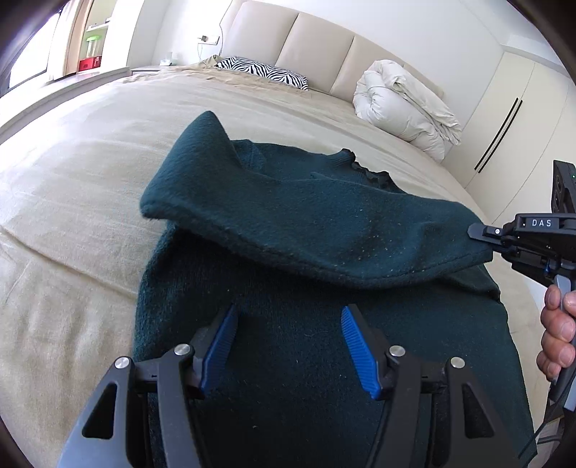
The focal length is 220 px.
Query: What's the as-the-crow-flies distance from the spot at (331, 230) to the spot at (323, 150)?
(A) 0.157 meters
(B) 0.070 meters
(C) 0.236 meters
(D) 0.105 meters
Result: (C)
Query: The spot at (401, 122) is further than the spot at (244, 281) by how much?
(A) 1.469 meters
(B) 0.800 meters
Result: (B)
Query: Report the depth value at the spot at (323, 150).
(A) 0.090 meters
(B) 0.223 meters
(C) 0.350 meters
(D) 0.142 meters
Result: (C)
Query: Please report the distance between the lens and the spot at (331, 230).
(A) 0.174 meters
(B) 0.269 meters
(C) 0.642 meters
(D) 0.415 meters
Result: (A)
